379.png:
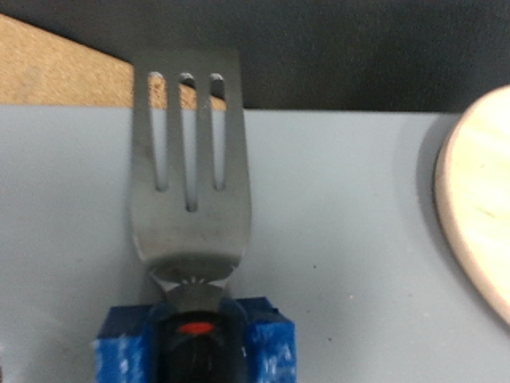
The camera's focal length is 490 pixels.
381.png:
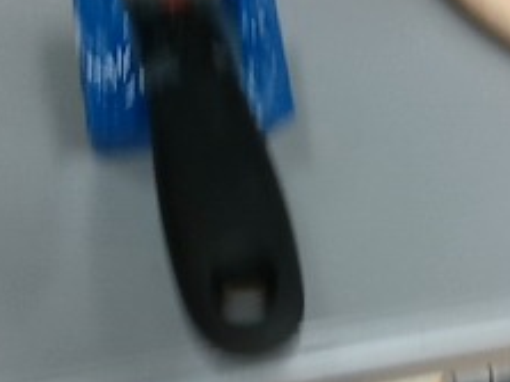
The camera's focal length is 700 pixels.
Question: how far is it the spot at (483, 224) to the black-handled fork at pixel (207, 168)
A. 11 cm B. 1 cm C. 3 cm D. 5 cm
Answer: A

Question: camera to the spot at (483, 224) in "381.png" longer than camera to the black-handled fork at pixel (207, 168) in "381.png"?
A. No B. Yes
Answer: B

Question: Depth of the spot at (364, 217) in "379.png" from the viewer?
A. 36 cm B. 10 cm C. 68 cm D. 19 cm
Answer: D

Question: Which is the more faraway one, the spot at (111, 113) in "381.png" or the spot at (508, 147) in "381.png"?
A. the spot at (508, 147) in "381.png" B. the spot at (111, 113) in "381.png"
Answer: A

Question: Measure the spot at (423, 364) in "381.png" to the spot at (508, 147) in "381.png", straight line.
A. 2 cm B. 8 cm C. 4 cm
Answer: B

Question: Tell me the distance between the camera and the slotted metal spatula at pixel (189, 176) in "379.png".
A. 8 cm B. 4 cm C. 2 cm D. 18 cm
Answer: D

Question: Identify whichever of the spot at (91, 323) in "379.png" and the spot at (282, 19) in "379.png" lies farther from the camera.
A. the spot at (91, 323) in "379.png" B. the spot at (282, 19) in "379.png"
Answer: B

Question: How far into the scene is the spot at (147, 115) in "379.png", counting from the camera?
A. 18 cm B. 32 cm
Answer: A

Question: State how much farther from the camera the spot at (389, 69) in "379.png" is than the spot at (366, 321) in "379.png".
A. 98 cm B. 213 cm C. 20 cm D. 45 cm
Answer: C

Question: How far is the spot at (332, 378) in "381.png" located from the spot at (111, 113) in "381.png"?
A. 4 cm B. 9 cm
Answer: B

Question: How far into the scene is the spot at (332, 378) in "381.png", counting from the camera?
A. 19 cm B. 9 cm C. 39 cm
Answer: A

